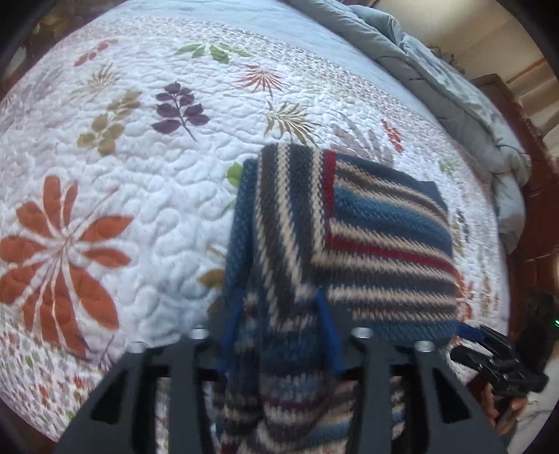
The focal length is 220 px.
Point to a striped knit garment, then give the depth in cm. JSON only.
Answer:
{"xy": [349, 227], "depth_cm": 14.5}

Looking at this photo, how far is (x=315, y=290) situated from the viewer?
0.376ft

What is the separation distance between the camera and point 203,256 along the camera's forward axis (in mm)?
162

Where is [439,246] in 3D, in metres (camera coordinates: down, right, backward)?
(0.009, 0.153, -0.163)

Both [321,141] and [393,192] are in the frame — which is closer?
[393,192]

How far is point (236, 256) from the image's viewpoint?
15.3 centimetres

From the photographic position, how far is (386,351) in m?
0.062

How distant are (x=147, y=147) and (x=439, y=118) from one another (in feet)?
3.164

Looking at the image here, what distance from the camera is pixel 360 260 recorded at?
0.140 meters

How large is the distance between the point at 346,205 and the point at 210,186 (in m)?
0.116

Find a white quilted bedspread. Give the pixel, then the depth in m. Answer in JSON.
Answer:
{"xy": [147, 210], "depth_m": 0.152}

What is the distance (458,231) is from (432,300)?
0.382 meters

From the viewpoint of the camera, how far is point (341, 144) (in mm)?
269

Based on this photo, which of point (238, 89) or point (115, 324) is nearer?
point (115, 324)

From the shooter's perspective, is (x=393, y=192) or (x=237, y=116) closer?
(x=393, y=192)

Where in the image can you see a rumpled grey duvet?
(454,87)

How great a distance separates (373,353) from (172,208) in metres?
0.170

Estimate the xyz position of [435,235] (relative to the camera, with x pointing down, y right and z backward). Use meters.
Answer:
(-0.001, 0.151, -0.165)

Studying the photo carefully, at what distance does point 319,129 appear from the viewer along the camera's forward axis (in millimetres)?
264

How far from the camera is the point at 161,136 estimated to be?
0.172 metres
